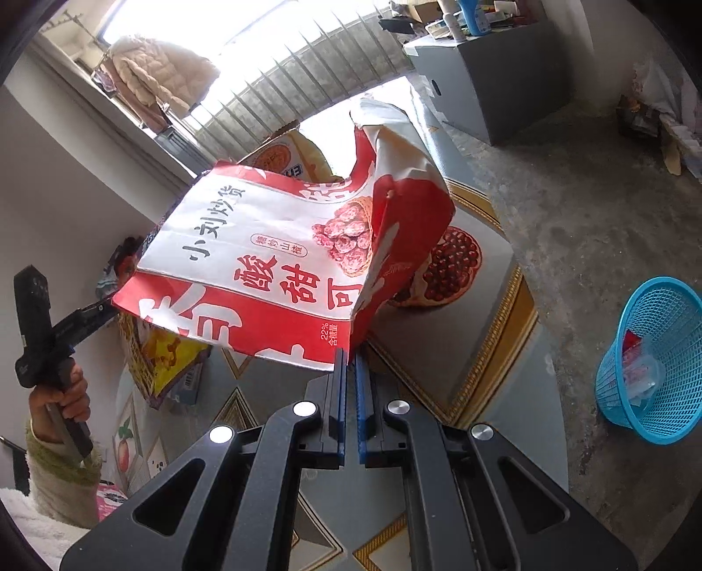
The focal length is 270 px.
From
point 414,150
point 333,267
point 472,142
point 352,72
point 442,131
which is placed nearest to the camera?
point 414,150

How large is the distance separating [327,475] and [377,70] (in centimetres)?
239.2

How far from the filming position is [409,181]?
7.8 centimetres

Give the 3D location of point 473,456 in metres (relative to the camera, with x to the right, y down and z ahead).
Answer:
(0.034, 0.045, 0.058)

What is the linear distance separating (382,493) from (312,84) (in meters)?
2.413

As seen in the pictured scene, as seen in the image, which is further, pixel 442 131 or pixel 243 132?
pixel 243 132

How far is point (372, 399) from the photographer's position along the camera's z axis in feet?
0.283

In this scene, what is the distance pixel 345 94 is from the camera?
1.808 metres

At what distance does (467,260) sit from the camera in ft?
0.434

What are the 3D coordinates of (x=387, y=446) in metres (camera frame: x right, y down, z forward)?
(0.011, 0.044, 0.067)

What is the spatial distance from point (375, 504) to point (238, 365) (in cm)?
13.9

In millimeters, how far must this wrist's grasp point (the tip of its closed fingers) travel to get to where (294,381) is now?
44

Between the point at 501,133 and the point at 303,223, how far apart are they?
0.981 m

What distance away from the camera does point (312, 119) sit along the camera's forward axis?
0.386 m

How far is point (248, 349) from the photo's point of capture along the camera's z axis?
0.107 meters

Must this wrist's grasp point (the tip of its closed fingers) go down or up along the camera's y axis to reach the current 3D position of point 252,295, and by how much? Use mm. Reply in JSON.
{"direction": "up", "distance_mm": 34}

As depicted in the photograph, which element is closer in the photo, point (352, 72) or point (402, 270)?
point (402, 270)

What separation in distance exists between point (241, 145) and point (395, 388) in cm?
266.8

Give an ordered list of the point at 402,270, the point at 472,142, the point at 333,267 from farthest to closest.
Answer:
the point at 472,142 → the point at 333,267 → the point at 402,270

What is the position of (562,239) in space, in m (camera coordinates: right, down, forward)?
(0.548, -0.132, 0.523)

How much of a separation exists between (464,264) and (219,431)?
0.131 meters

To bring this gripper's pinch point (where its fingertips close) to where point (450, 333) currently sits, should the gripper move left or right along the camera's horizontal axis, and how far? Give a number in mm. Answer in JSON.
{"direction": "right", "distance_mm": 47}

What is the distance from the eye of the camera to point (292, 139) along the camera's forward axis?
0.198 m

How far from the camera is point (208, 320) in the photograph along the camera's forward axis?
109 millimetres

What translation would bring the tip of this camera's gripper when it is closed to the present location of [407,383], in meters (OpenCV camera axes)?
(0.027, 0.007, -0.010)

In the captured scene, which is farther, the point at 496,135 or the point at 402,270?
the point at 496,135

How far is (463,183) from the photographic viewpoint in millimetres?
158
